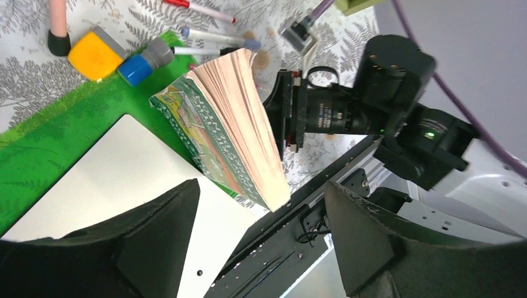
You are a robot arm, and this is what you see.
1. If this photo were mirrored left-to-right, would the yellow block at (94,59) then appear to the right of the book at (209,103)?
Yes
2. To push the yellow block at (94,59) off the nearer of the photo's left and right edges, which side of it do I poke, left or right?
Right
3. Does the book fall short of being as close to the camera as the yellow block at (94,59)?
No
